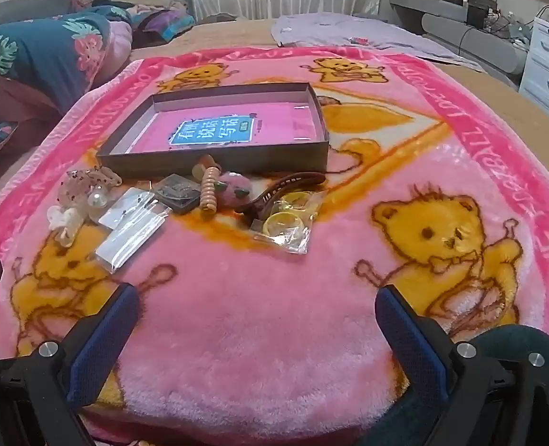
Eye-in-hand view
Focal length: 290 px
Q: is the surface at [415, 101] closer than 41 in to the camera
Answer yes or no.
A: Yes
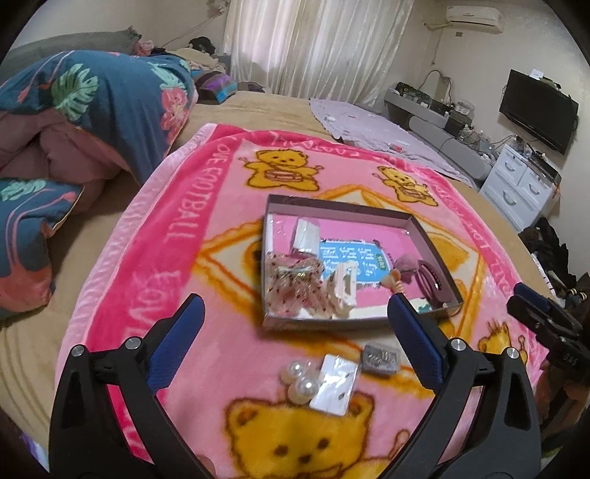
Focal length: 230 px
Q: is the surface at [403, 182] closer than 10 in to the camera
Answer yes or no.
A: No
